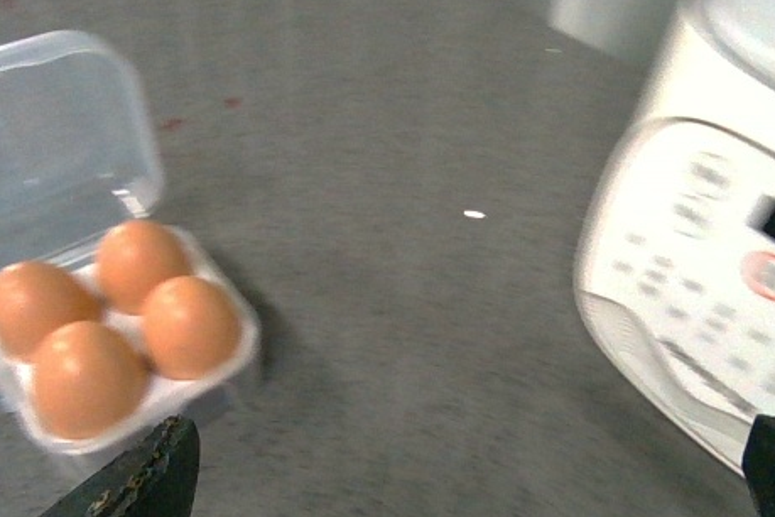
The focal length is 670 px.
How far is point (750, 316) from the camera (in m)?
0.242
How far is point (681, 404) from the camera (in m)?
0.289
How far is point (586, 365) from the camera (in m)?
0.339
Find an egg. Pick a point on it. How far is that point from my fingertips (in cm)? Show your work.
Where the fingertips would meet: at (457, 436), depth ~ 10.0 cm
Egg: at (191, 323), depth ~ 27.8 cm
Forward = object depth - fingertip depth = 27.8 - 10.0 = 17.8 cm
Right of the fingertips ~ -9.6 cm
Down from the fingertips ~ -0.7 cm
Distance = sqrt(forward**2 + right**2 + down**2) = sqrt(17.8**2 + (-9.6)**2 + (-0.7)**2) = 20.2 cm
